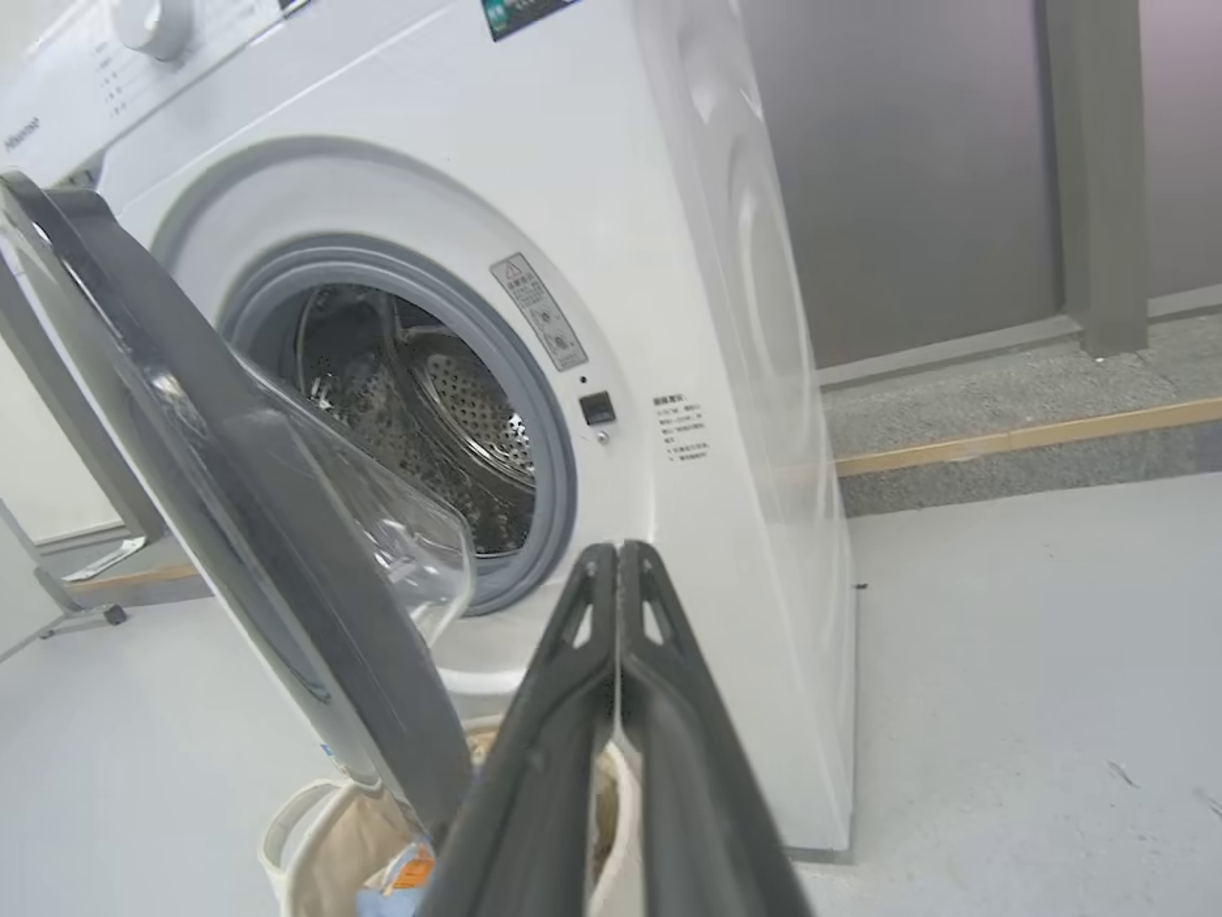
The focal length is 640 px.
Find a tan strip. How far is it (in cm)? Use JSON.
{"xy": [969, 446], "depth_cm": 100.0}
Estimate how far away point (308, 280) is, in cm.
48.6
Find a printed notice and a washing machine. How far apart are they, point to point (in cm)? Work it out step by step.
Printed notice: pixel (679, 413), depth: about 42.2 cm
Washing machine: pixel (441, 187), depth: about 41.7 cm
Gap in the image plane: about 21.3 cm
Depth gap = 42.2 - 41.7 = 0.5 cm
Total distance = sqrt(gap in the image plane^2 + depth gap^2) = sqrt(21.3^2 + 0.5^2) = 21.3 cm
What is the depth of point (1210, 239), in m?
1.018
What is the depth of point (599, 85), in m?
0.349
